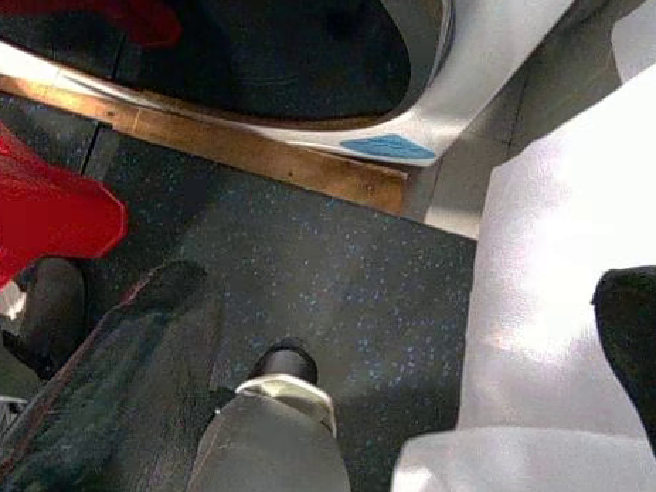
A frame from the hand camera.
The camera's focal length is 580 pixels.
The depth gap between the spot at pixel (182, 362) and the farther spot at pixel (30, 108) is 0.590 m.
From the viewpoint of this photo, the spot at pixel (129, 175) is 0.650 m away.
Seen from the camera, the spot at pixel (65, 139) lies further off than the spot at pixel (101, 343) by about 0.597 m.
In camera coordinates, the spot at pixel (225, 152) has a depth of 0.691 m.
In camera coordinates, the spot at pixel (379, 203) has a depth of 0.699 m.
